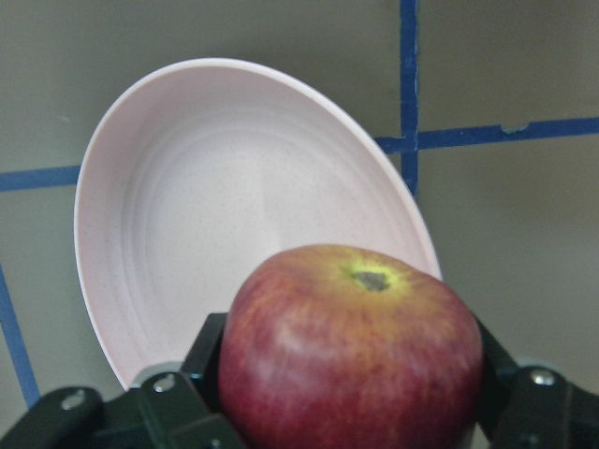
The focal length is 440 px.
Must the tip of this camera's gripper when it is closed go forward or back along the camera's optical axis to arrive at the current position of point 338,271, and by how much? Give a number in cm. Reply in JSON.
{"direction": "back", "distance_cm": 3.3}

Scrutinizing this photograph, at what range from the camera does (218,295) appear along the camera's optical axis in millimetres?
258

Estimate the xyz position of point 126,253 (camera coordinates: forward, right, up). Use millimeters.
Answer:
(243, -100, -17)

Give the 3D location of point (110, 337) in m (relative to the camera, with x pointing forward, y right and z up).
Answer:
(0.244, -0.110, -0.064)

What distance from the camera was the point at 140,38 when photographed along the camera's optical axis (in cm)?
22.1

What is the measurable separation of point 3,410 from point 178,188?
0.184m

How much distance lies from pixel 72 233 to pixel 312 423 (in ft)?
0.661

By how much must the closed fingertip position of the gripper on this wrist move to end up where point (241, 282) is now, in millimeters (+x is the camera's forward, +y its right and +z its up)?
(98, -50, 4)

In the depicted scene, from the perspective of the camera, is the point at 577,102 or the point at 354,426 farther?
the point at 577,102

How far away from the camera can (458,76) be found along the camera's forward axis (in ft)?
0.792

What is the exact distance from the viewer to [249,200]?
0.242 meters

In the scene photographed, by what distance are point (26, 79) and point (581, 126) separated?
1.004 feet

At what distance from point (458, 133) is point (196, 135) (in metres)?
0.146

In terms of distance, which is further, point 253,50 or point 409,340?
point 253,50

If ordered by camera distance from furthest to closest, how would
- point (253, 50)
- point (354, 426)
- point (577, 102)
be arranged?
point (577, 102), point (253, 50), point (354, 426)

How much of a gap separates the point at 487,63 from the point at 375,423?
212 mm

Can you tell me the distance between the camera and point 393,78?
238 mm

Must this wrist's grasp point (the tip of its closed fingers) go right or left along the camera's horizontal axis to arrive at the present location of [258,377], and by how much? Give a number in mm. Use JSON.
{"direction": "left", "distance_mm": 23}

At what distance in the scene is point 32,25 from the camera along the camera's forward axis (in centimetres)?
21.5

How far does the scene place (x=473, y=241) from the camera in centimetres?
27.0

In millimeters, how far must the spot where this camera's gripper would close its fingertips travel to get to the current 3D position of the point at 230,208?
109

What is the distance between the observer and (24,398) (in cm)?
27.0

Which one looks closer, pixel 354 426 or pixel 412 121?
pixel 354 426

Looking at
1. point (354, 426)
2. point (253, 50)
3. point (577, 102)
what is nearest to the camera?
point (354, 426)

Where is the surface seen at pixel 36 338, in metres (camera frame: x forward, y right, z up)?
(0.260, -0.162, -0.069)

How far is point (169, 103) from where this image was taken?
0.215 meters

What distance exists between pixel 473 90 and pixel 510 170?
0.176 ft
